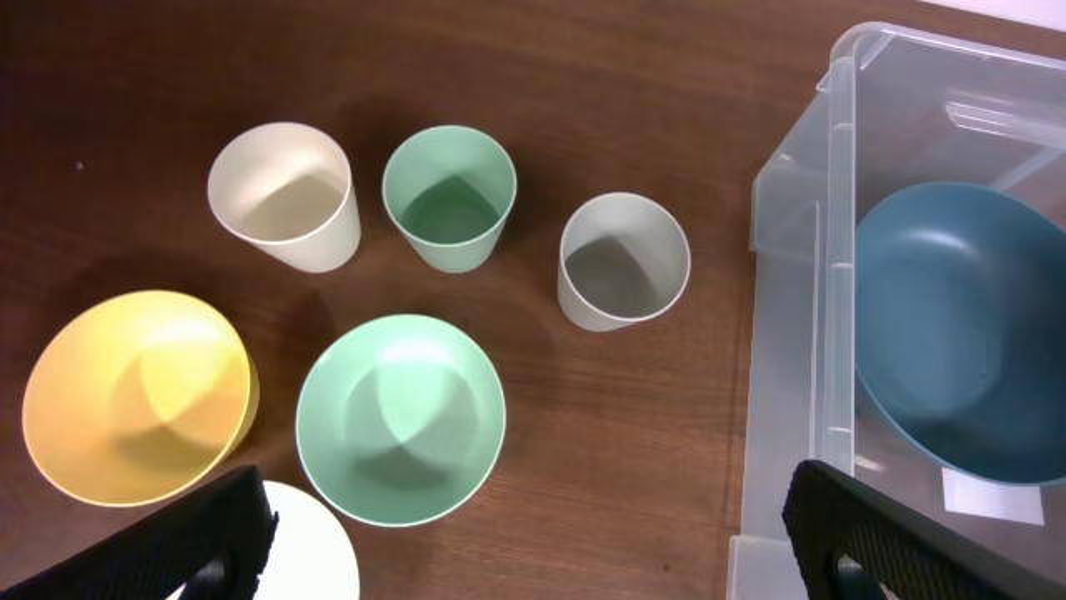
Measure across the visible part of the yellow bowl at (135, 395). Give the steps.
Actual size: about 11.7 cm
Opposite edges: (71, 322), (200, 475)
Apparent size = sqrt((200 - 71)^2 + (475 - 322)^2) = 200 px
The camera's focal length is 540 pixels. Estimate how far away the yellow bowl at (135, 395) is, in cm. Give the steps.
Distance = focal length * actual size / apparent size = 540 * 11.7 / 200 = 31.6 cm
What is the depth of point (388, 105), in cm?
42.1
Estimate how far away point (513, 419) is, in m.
0.365
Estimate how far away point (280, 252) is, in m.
0.317
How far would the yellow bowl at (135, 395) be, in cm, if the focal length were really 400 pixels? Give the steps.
Distance = focal length * actual size / apparent size = 400 * 11.7 / 200 = 23.4 cm
